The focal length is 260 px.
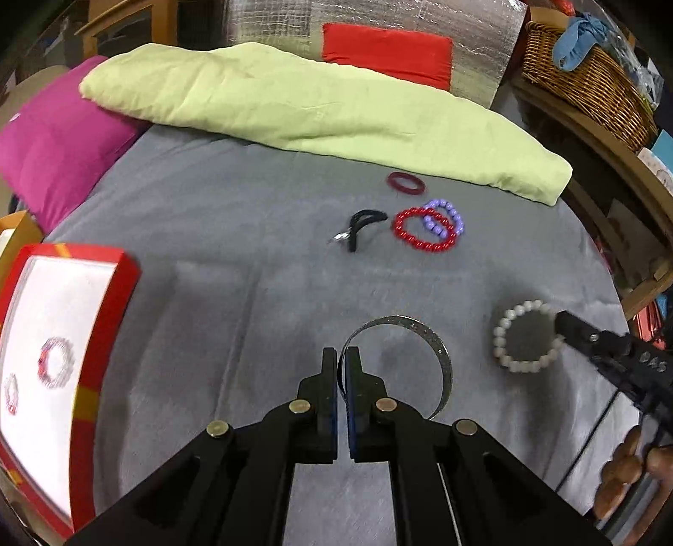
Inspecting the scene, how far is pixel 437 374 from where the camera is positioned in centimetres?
17.2

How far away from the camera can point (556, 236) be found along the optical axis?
0.333 meters

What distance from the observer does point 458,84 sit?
64.7 centimetres

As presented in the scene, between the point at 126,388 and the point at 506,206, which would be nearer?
the point at 126,388

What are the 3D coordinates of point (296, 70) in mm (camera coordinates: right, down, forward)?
(-61, -316, 312)

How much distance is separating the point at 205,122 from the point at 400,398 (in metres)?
0.390

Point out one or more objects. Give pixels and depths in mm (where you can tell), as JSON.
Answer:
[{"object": "grey bed", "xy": [251, 251], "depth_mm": 221}, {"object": "white tray", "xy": [52, 336]}]

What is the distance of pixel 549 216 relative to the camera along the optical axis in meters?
0.367

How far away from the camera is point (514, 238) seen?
0.958ft

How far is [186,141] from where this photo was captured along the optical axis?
1.066 feet

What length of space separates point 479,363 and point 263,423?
7.09 inches

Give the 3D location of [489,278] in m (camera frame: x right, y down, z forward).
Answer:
(0.158, 0.003, 0.239)

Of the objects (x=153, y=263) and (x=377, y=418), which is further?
(x=153, y=263)

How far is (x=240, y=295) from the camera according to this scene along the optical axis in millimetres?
194

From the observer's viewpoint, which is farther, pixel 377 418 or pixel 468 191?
pixel 468 191

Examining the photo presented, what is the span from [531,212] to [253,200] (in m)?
0.436

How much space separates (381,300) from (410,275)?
4.0 centimetres

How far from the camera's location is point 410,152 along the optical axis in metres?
0.338
